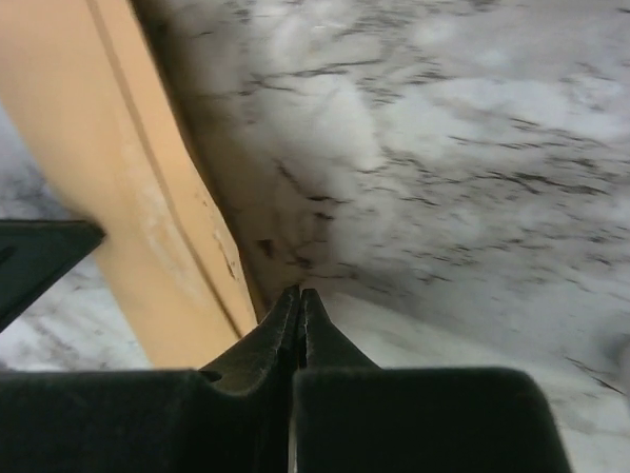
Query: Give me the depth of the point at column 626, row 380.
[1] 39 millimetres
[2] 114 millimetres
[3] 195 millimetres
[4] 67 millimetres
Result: 2
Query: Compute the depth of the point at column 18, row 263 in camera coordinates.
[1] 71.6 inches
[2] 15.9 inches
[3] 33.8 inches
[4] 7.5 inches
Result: 4
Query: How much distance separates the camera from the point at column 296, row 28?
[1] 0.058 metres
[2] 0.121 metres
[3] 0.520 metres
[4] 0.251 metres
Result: 2
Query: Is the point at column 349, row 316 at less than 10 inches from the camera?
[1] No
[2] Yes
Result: 2
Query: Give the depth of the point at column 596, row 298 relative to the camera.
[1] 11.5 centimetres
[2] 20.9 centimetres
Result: 1
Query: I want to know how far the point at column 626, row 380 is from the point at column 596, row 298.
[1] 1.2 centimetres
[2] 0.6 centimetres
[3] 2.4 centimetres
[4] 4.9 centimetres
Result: 3
